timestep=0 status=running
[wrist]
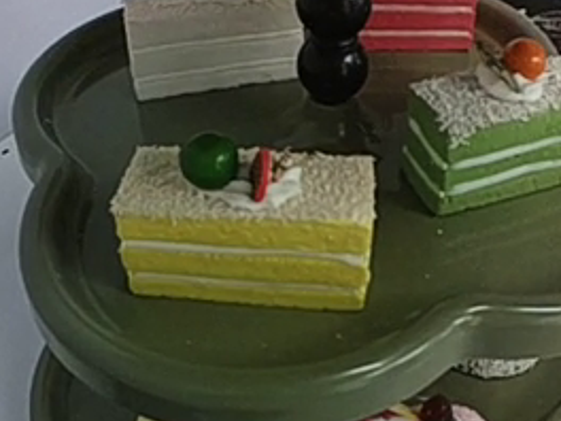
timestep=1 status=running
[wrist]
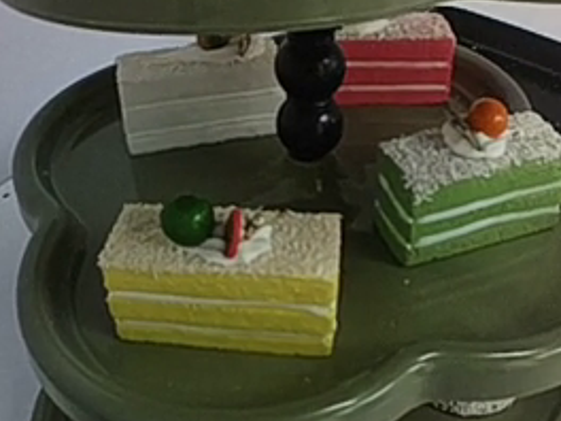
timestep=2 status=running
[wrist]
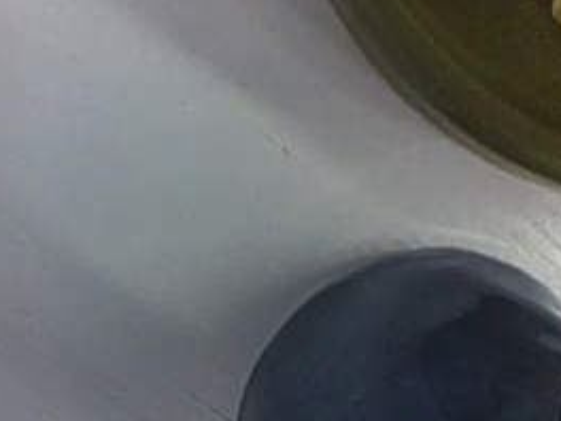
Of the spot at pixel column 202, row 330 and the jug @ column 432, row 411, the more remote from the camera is the spot at pixel column 202, row 330.
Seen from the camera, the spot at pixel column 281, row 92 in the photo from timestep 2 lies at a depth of 16.4cm.
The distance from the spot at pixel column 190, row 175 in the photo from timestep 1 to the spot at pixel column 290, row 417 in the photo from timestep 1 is 12.5cm.
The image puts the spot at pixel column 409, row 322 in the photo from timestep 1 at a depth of 21.4cm.
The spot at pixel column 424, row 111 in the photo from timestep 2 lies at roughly 15.9cm from the camera.
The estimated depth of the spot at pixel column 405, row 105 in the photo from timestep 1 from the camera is 31.5cm.
